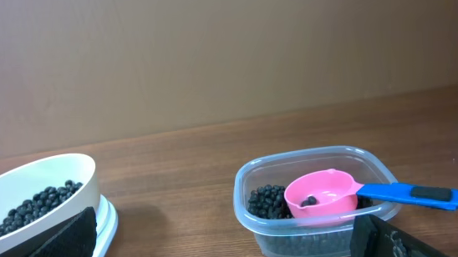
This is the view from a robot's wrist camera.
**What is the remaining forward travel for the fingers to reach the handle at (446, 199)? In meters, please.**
0.09

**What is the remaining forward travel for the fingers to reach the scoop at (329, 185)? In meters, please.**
0.18

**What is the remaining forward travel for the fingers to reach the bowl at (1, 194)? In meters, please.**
0.21

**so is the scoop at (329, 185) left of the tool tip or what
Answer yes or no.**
No

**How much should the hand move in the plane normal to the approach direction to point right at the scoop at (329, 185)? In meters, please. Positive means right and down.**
(0.12, 0.12)

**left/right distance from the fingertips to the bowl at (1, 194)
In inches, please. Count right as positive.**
-12

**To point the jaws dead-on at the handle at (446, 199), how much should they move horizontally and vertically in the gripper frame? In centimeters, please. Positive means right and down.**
(17, 6)

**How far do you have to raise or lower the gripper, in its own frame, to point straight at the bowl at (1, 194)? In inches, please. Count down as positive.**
6

